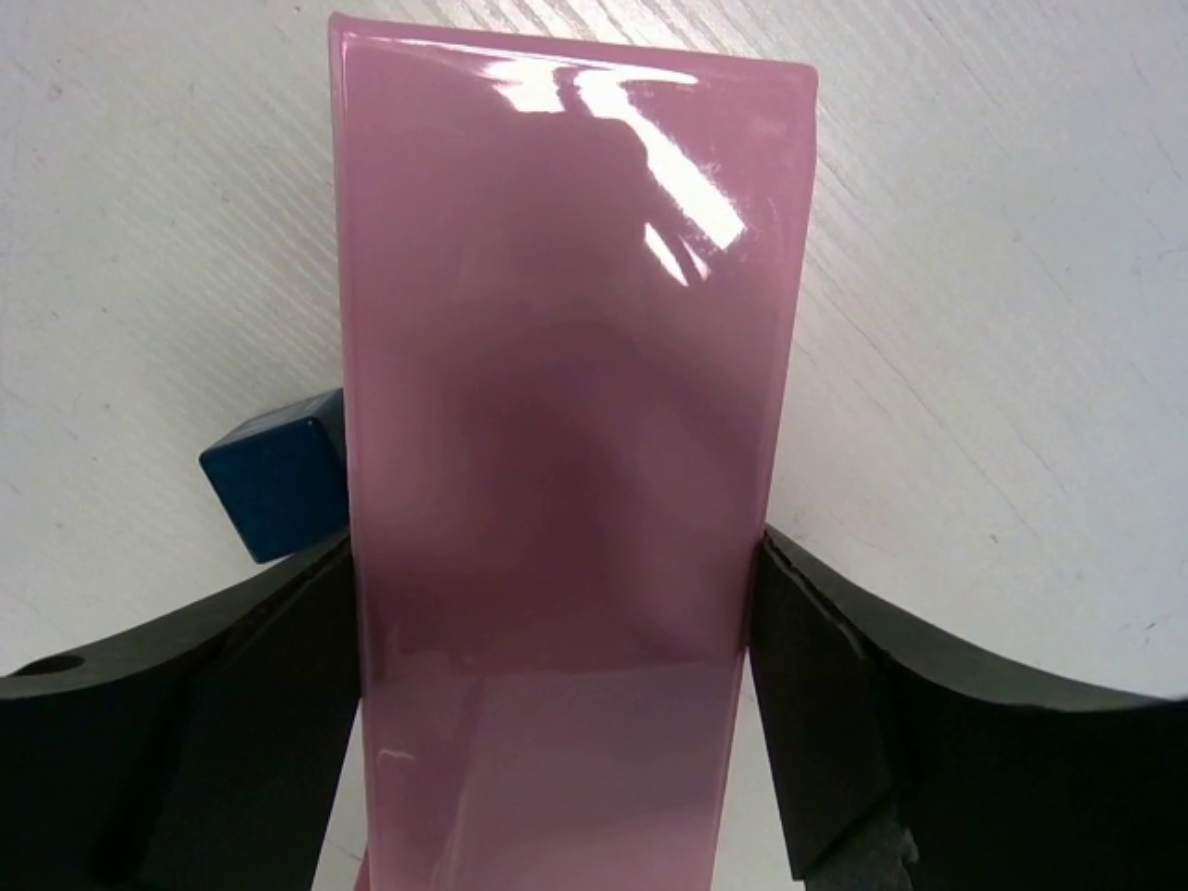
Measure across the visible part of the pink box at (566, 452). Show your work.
True span ≈ 7.0 cm
Endpoints: (349, 452), (774, 452)
Apparent span = 774 - 349 = 425 px
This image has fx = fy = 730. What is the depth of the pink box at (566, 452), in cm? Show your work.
Depth = focal length · true span / apparent span = 730 · 7.0 / 425 = 12.0 cm
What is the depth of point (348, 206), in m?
0.10
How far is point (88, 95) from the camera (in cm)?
16.3
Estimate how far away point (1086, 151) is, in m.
0.17
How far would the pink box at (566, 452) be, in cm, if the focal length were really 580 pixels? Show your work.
Depth = focal length · true span / apparent span = 580 · 7.0 / 425 = 9.6 cm
